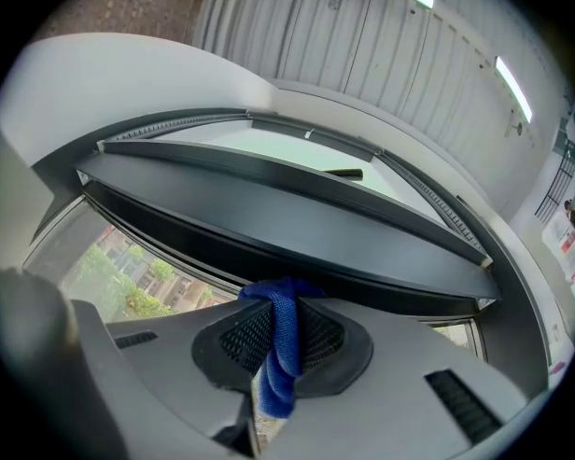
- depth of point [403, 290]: 5 inches
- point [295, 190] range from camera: 5 inches
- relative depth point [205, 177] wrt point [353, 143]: -21 inches
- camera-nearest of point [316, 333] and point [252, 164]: point [316, 333]
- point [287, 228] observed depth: 4 inches
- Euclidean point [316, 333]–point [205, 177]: 6 inches
